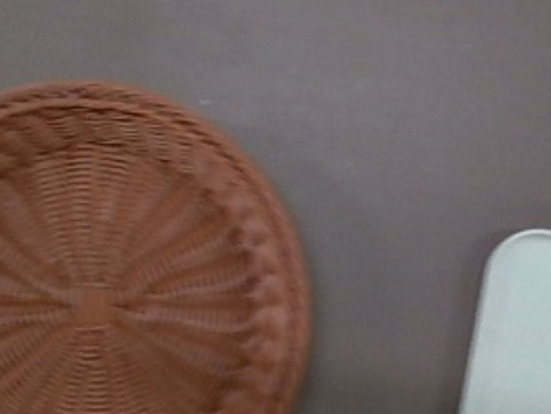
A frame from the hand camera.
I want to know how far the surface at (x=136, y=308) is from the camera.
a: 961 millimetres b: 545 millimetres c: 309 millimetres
b
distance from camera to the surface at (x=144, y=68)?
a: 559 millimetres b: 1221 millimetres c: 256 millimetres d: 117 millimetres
a
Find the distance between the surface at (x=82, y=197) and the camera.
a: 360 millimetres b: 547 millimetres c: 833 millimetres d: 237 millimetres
b
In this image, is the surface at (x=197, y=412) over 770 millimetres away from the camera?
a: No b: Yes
a
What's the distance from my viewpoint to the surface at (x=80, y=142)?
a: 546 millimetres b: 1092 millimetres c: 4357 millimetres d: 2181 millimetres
a
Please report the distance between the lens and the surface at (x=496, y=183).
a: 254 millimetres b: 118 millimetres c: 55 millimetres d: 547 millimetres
d
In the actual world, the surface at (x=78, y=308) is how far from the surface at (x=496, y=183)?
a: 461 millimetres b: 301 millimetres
b
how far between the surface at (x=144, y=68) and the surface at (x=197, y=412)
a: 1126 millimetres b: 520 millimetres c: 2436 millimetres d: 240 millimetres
d
